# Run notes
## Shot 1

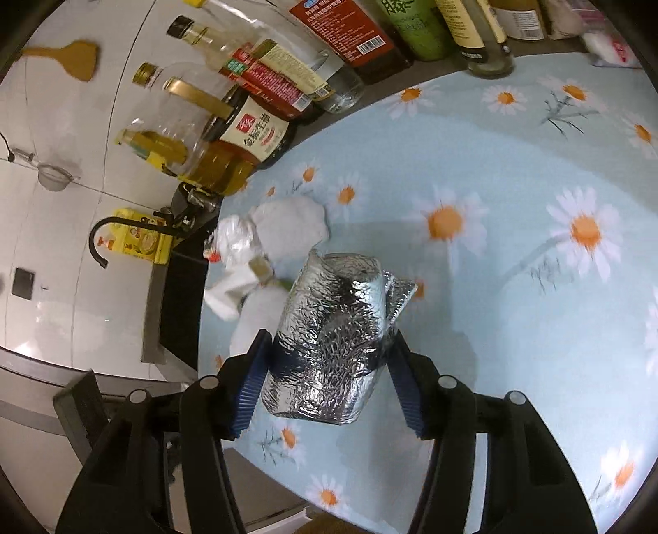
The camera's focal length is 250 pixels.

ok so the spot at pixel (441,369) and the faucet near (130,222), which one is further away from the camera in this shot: faucet near (130,222)
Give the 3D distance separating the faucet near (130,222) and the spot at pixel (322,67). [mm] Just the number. 657
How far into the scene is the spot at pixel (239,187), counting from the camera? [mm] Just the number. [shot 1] 410
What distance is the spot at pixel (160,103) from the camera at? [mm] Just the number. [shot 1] 245
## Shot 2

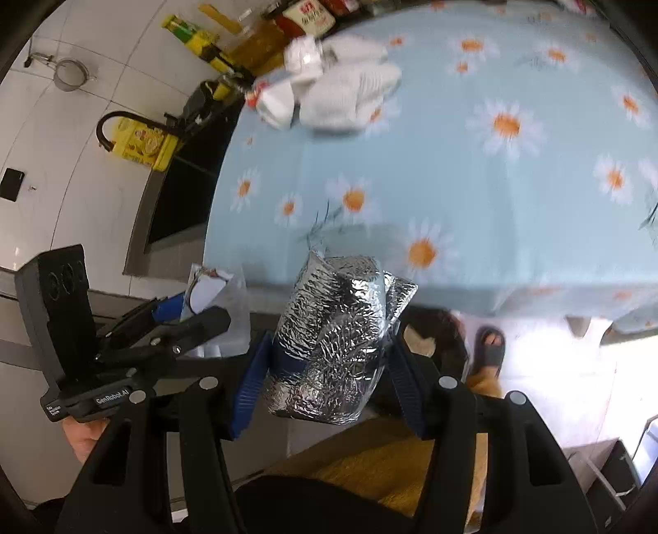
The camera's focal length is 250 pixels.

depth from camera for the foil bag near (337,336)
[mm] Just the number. 95
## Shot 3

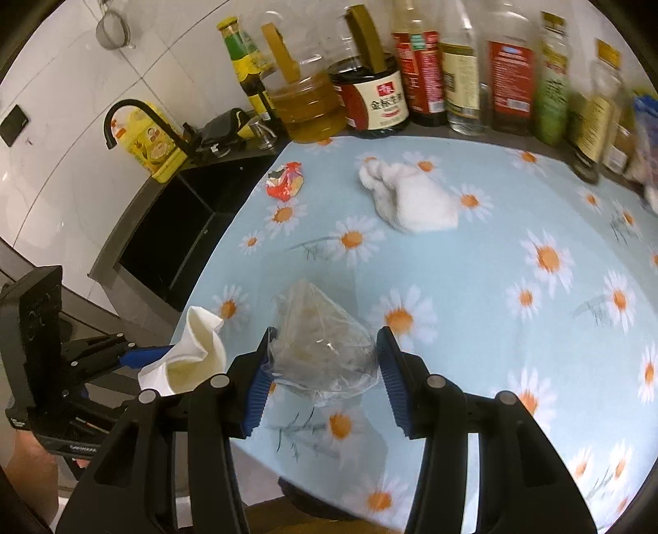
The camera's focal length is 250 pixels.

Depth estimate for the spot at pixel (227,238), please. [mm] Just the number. 326
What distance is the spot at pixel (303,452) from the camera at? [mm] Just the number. 171
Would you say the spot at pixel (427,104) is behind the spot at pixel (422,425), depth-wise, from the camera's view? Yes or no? yes
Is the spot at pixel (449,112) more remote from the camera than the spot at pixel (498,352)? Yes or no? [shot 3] yes
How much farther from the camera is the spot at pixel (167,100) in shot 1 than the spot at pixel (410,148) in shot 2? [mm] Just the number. 56
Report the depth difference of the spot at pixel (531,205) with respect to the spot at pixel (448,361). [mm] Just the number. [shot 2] -376
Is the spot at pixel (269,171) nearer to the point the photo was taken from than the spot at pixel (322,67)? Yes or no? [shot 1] no
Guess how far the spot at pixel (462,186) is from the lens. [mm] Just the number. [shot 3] 239
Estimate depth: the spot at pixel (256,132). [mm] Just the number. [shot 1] 294
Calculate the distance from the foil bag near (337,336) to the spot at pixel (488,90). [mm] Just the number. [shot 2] 240
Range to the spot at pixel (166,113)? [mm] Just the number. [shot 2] 518
